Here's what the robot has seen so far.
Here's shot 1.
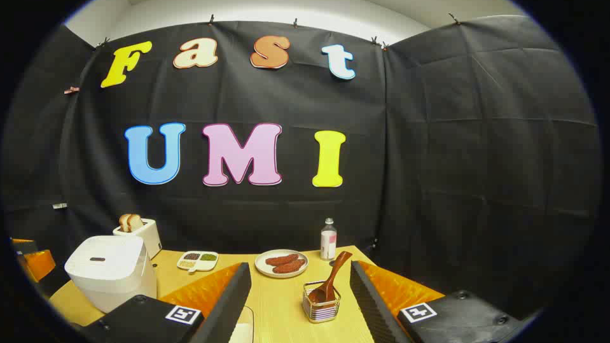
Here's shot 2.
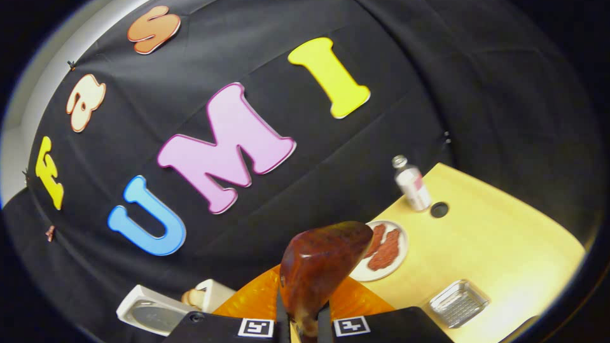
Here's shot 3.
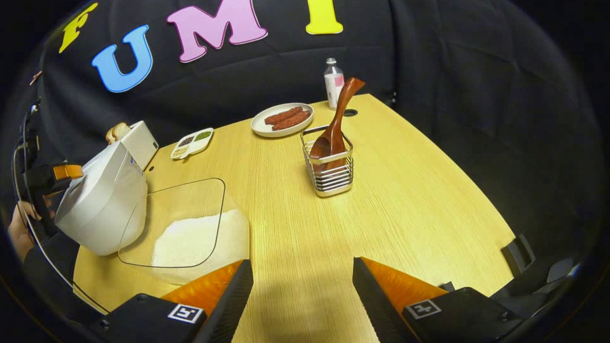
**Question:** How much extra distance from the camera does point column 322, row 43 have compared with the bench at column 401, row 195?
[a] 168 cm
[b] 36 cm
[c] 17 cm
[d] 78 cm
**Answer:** [b] 36 cm

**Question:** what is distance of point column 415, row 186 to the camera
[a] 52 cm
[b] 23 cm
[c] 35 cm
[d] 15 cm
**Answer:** [c] 35 cm

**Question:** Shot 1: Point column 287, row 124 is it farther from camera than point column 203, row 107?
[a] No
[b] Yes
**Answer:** [b] Yes

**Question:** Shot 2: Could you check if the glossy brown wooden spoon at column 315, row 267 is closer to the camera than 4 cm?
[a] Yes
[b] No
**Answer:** [b] No

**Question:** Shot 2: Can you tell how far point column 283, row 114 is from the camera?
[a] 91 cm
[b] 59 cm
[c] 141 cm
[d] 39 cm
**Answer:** [b] 59 cm

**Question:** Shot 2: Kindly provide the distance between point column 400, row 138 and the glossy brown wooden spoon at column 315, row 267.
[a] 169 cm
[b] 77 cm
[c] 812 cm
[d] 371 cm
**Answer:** [b] 77 cm

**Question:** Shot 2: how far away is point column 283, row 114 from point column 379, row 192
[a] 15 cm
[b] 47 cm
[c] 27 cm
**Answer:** [b] 47 cm

